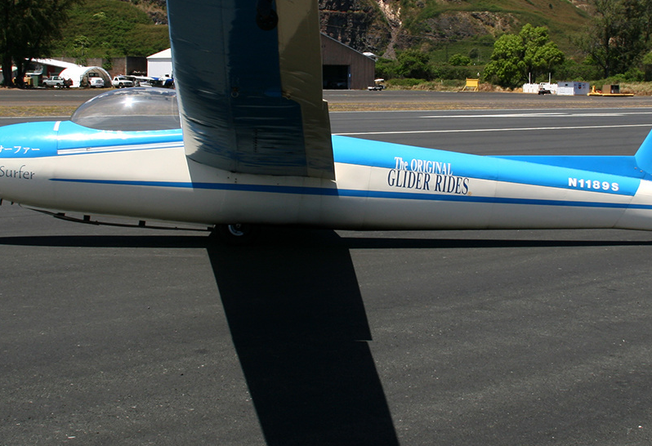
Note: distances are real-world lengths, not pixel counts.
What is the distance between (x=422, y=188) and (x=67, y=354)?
417cm

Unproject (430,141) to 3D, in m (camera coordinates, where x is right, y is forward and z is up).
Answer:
(3.24, 21.94, 2.52)

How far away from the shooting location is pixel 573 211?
840 centimetres

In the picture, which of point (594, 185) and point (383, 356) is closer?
point (383, 356)

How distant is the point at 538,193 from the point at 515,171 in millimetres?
370

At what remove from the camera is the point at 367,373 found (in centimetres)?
520

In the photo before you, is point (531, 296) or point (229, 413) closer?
point (229, 413)

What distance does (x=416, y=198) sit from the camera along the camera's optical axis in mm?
8188

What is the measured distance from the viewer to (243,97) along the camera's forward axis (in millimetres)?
6483

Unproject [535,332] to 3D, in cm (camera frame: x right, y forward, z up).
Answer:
(174, 595, -90)

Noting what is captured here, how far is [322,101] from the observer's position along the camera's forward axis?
6.58 meters

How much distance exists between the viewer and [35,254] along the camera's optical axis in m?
8.46

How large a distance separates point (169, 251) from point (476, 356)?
4300 millimetres

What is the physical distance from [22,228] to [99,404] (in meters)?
5.77

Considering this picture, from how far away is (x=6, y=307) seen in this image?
6.60 m

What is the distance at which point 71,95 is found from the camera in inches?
1785

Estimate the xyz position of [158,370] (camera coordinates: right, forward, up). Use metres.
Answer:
(-1.14, 5.26, -1.00)

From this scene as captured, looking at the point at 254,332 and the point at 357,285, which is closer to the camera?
the point at 254,332

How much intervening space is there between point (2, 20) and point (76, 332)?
7002 cm

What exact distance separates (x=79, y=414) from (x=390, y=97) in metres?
54.6

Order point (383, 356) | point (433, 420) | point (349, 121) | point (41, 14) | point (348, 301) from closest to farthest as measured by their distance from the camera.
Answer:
point (433, 420), point (383, 356), point (348, 301), point (349, 121), point (41, 14)

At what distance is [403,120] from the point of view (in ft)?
104

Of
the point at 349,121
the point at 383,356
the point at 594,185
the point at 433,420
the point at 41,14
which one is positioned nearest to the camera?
the point at 433,420
